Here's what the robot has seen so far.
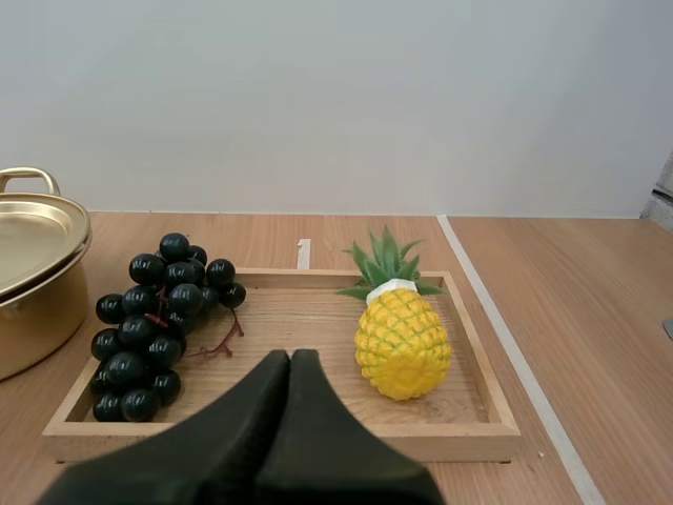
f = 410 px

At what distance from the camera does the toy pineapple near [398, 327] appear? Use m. 0.239 meters
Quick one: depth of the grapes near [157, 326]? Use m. 0.258 meters
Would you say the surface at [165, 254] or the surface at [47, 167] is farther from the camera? the surface at [47, 167]
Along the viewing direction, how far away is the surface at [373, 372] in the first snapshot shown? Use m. 0.247 meters
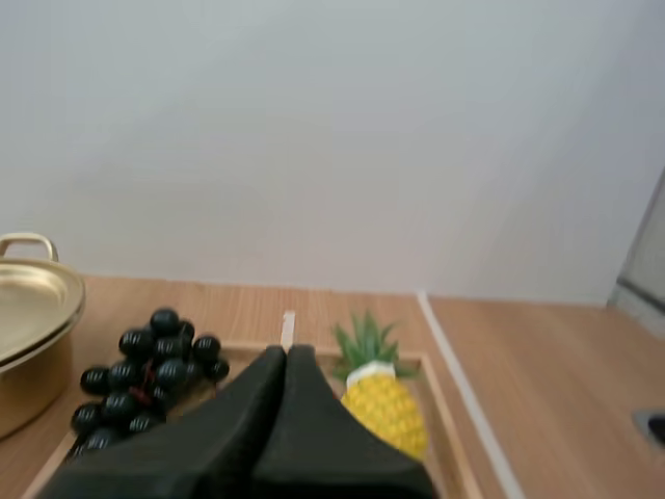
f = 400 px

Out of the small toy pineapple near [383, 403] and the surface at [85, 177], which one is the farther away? the surface at [85, 177]
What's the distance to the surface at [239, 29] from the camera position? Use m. 0.389 meters
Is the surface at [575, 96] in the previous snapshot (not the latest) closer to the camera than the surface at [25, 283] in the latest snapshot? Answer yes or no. no
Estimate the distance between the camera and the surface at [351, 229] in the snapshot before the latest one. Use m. 0.470 meters
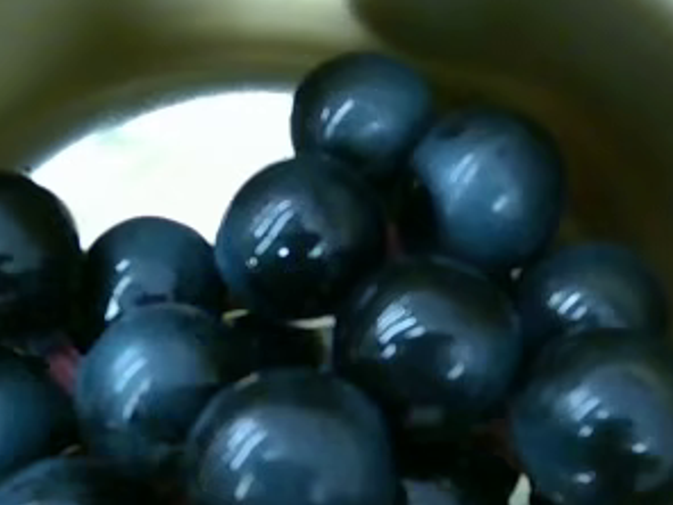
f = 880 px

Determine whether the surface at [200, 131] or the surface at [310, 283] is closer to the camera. the surface at [310, 283]
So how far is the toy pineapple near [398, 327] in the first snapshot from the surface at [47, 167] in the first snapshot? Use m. 0.449 meters
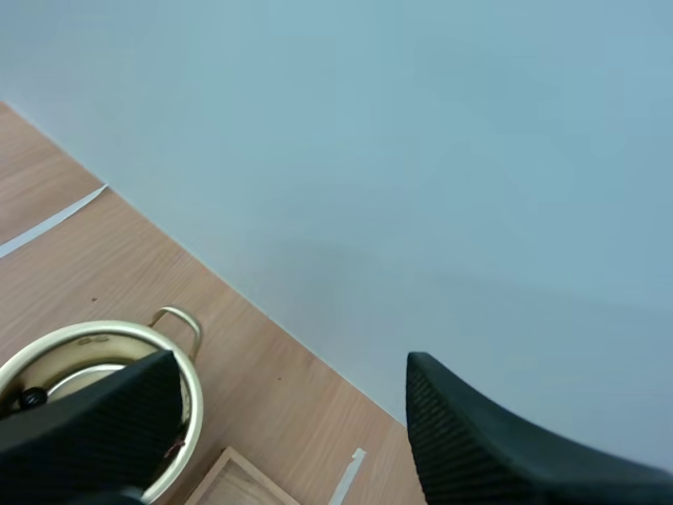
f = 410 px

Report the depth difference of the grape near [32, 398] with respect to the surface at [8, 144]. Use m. -0.166 meters
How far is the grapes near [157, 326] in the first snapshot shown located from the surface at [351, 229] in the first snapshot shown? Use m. 0.259 meters
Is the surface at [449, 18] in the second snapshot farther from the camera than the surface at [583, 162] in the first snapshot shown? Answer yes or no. no
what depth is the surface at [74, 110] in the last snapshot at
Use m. 0.461 meters
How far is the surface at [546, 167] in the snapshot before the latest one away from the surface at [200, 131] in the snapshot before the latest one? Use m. 0.062 meters
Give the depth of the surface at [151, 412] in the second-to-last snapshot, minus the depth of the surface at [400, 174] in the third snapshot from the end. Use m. -0.366 meters
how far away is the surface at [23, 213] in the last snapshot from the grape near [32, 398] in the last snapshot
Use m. 0.240 meters
